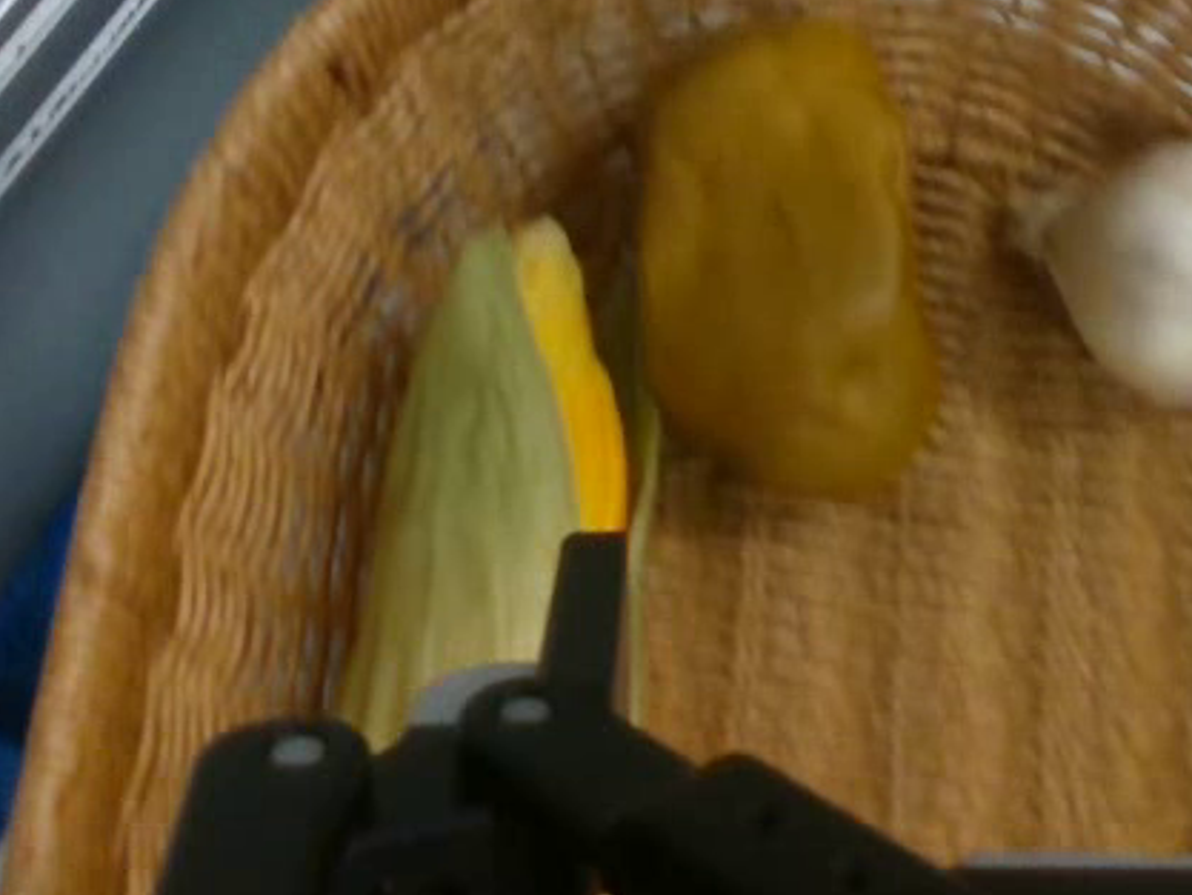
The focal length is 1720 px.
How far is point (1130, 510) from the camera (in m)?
0.34
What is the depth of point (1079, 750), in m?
0.32
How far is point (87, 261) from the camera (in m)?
0.59
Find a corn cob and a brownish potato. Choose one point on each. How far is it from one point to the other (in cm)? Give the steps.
Corn cob: at (493, 478), depth: about 28.7 cm
Brownish potato: at (781, 261), depth: about 30.4 cm
Offset in the image plane: about 6.1 cm
Depth offset = 30.4 - 28.7 = 1.7 cm
Distance = sqrt(offset in the image plane^2 + depth offset^2) = sqrt(6.1^2 + 1.7^2) = 6.3 cm
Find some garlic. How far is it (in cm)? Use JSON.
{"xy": [1181, 273], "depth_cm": 31.5}
